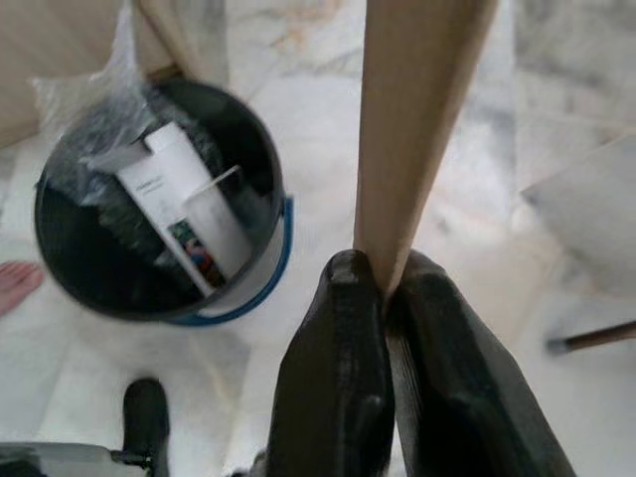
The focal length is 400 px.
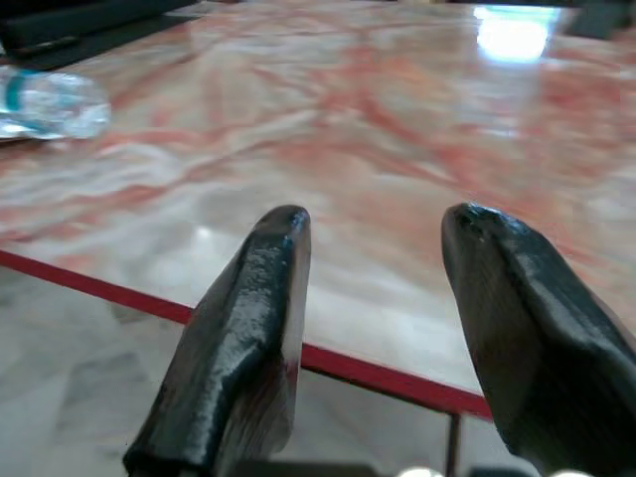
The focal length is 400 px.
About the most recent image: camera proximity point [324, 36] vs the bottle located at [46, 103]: bottle located at [46, 103]
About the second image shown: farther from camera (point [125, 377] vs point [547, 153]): point [125, 377]
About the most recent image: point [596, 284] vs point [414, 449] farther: point [414, 449]
